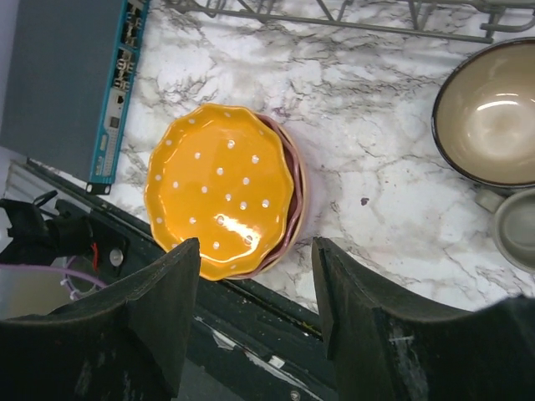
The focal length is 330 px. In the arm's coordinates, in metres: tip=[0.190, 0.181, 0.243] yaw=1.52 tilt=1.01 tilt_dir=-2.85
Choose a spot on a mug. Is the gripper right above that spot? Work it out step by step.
Mug: pixel (513, 225)
Going straight down, the gripper lands at: (366, 230)
Error right in the image: about 0.130 m
Error up in the image: about 0.005 m
Image right, in the arm's axes = (cos(yaw), sin(yaw)) = (cos(1.52), sin(1.52)) = (0.051, 0.999)
Image up, in the arm's axes = (-sin(yaw), cos(yaw)) = (-0.999, 0.051)
Move = error right * image right + error up * image up = 0.130 * (0.051, 0.999) + 0.005 * (-0.999, 0.051) = (0.002, 0.130) m
Goal = tip + move = (0.190, 0.181) + (0.002, 0.130) = (0.192, 0.311) m
Length of the move = sqrt(0.002^2 + 0.130^2) = 0.130 m
Lined up (within 0.02 m)? 0.130 >= 0.02, so no
